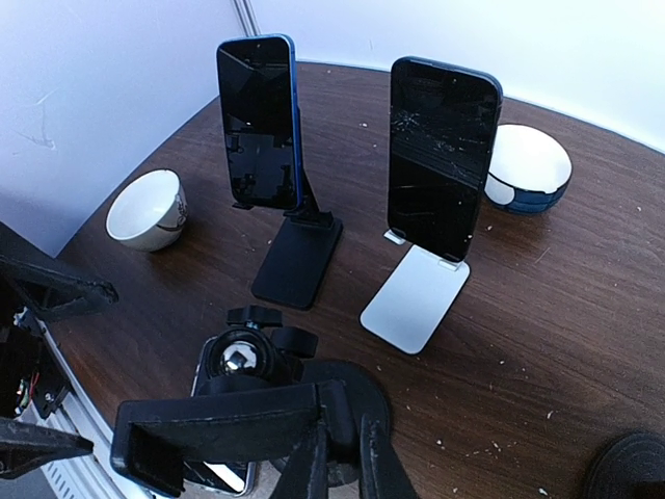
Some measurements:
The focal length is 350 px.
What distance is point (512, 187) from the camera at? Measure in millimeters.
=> About 316 mm
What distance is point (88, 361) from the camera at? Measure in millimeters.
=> About 353 mm
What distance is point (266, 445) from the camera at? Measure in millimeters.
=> About 93 mm
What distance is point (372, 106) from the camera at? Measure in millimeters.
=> About 541 mm
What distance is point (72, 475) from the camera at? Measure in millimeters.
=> About 263 mm
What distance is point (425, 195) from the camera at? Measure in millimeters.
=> About 241 mm
